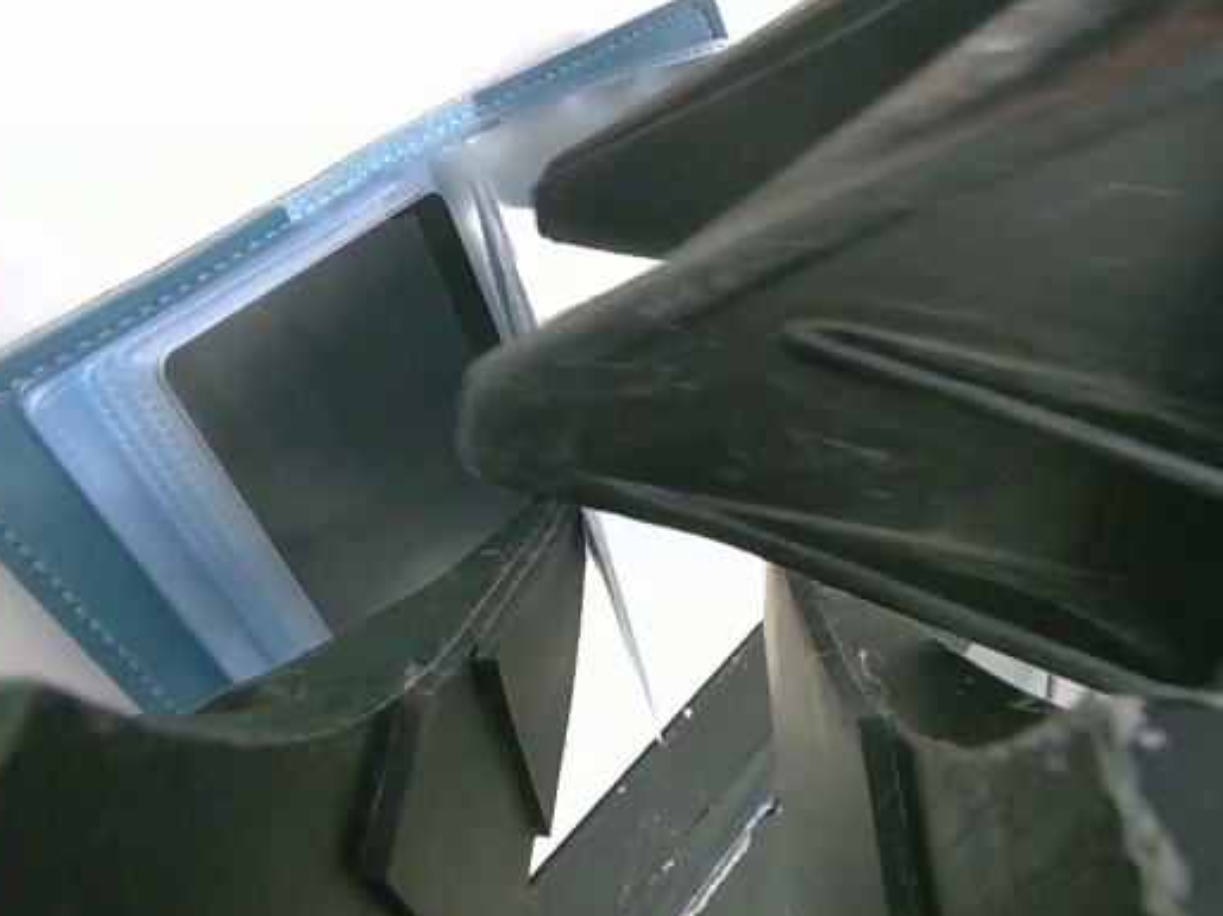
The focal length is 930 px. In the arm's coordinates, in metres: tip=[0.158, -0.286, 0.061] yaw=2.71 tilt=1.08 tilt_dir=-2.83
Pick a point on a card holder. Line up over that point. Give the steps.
Card holder: pixel (184, 462)
Spot straight below the gripper: (450, 456)
Gap right in the image ≈ -0.052 m
Gap up in the image ≈ 0.013 m
Image right, in the arm's axes = (cos(yaw), sin(yaw)) = (cos(2.71), sin(2.71)) = (-0.908, 0.418)
Image up, in the arm's axes = (-sin(yaw), cos(yaw)) = (-0.418, -0.908)
Move = gap right × image right + gap up × image up = -0.052 × (-0.908, 0.418) + 0.013 × (-0.418, -0.908) = (0.042, -0.034) m
Target = tip + move = (0.158, -0.286) + (0.042, -0.034) = (0.200, -0.320) m
Distance to move = √(0.042² + (-0.034)²) = 0.054 m
Lined up already (within 0.02 m)? 0.054 ≥ 0.02, so no
